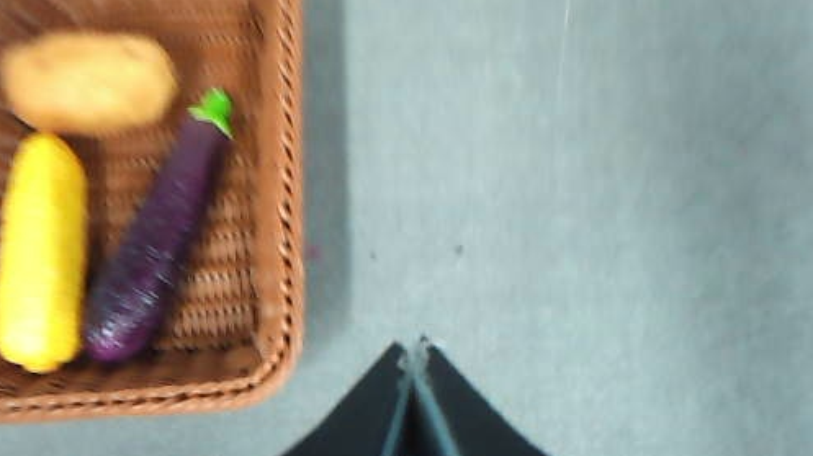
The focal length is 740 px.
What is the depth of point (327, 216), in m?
0.464
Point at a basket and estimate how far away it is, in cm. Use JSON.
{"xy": [278, 152], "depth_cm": 40.8}
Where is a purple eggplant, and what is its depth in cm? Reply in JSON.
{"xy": [157, 241], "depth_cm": 40.8}
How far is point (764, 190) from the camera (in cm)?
47.3
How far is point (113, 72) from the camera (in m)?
0.415
